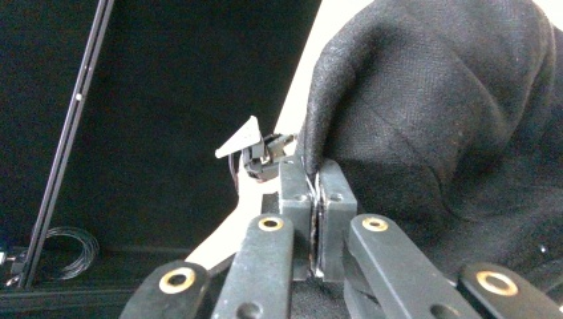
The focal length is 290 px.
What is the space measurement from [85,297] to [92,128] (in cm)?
67.1

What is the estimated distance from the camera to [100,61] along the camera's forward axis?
3.379ft

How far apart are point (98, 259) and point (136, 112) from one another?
0.70 meters

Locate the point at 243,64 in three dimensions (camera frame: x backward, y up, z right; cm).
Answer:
(-129.0, 42.9, -16.4)

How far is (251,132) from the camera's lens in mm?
455

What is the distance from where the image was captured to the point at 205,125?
131.2 cm

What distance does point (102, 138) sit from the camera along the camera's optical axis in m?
1.13

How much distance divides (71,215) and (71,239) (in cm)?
12.0

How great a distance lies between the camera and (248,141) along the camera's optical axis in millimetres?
451

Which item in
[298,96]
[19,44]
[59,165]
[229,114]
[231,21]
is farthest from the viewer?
[229,114]

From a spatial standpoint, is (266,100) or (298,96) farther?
(266,100)

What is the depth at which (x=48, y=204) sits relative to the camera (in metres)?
1.03

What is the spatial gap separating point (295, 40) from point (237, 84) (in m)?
0.36

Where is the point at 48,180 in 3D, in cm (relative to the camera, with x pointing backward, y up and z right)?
(-102.4, -7.1, -83.1)

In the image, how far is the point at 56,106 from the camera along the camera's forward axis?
3.294 ft

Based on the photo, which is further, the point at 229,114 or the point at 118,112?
the point at 229,114

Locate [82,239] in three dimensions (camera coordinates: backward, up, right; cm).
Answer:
(-121.4, -33.8, -83.8)

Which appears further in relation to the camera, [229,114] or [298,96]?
[229,114]

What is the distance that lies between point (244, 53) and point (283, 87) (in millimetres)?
257

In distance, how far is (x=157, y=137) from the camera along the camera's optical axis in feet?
4.04

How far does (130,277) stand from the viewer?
1.31m

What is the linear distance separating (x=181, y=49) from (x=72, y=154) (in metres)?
0.58

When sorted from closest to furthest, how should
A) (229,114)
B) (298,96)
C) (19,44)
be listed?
1. (298,96)
2. (19,44)
3. (229,114)
